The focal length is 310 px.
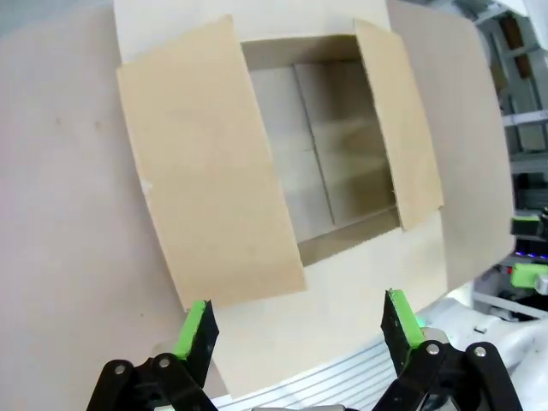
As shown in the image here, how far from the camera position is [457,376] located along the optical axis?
3.14 inches

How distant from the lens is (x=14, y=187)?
0.303 metres

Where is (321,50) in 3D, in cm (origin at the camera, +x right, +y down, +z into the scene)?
(6.3, -21.2, 37.3)

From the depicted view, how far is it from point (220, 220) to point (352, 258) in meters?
0.171

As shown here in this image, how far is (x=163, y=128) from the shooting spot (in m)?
0.255

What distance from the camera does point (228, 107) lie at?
0.792ft

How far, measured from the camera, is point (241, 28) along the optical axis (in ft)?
0.951

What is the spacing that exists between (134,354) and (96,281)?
0.375 feet

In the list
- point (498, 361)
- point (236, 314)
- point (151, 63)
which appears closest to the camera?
point (498, 361)

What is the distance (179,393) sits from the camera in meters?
0.078

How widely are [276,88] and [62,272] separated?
38.2cm

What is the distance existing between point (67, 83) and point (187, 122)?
228mm

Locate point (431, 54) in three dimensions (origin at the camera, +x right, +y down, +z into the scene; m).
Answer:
(0.319, -0.314, 0.515)

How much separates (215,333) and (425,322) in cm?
72.5

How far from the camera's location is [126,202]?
0.356m

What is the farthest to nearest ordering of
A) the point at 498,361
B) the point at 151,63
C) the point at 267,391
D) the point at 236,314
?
the point at 267,391
the point at 236,314
the point at 151,63
the point at 498,361

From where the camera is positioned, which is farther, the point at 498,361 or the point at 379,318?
the point at 379,318

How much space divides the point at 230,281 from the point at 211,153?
0.111 metres

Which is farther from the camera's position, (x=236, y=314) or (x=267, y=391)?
(x=267, y=391)

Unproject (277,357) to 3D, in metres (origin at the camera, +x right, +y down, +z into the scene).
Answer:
(0.005, 0.171, 0.333)

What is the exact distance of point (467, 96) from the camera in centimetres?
55.2

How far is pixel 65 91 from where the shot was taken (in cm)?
31.9
